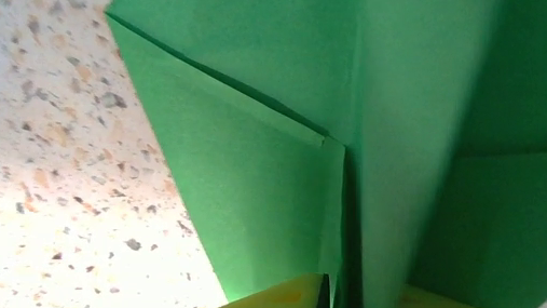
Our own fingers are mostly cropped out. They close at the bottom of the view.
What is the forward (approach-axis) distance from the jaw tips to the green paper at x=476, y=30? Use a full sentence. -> The fingertips would come level with the green paper at x=476, y=30 after a forward move of 0.011 metres.
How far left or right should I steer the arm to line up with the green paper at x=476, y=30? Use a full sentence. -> Measured left/right from the fingertips, the green paper at x=476, y=30 sits 0.024 metres to the right.
